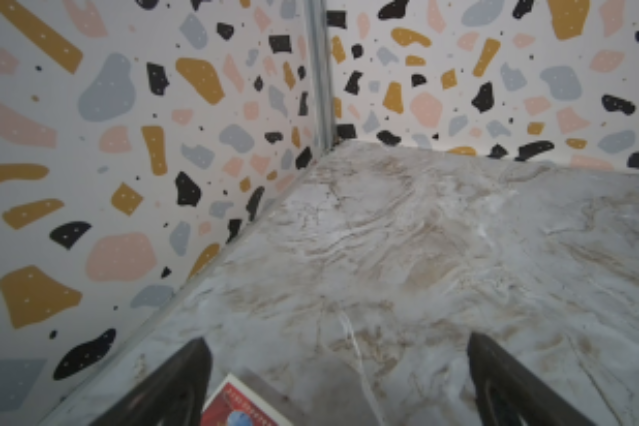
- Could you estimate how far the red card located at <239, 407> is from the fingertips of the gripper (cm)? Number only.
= 12.1
